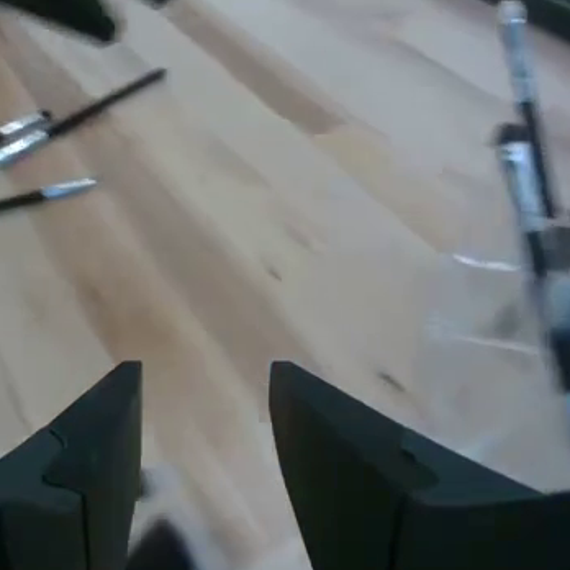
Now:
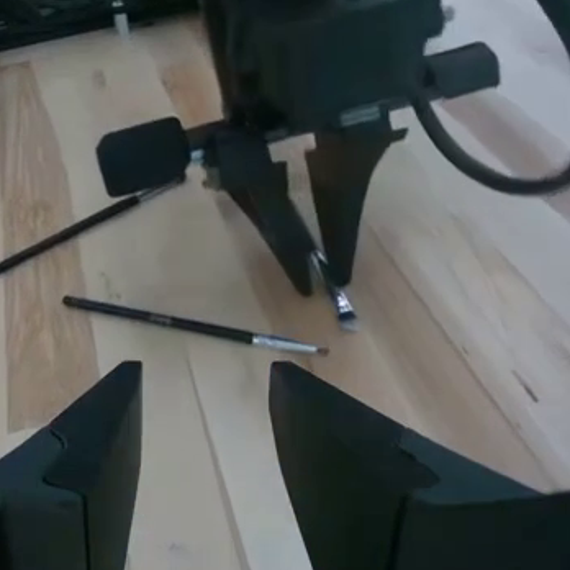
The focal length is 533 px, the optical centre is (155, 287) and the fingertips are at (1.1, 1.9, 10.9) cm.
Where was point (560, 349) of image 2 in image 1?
[291, 231]
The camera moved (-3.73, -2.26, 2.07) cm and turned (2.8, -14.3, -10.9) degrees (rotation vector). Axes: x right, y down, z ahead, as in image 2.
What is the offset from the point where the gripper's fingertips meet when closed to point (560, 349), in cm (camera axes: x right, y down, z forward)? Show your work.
Match in image 1: (291, 231)
Lens distortion: small
Corrected for the turn = (291, 231) rotated by (-2.8, 14.3, 10.9) degrees = (451, 296)
Shift in x = 451 - 560 = -109 px
Pixels from centre = 451 - 155 = 296 px
Depth = (focal length · move right - pixels from centre · move ahead) / shift = (533 · (-3.73) - 296 · 2.07) / (-109) = (-1988.09 - 612.72) / (-109) = -2600.81 / (-109) = 23.9 cm
Right of the camera ≈ 18.4 cm
Down from the camera ≈ 2.8 cm
From the fingertips = (right, down, depth) - fingertips = (18.4, 2.8, 23.9) - (1.1, 1.9, 10.9) = (17.3, 0.9, 13.0) cm
Between the fingers? no
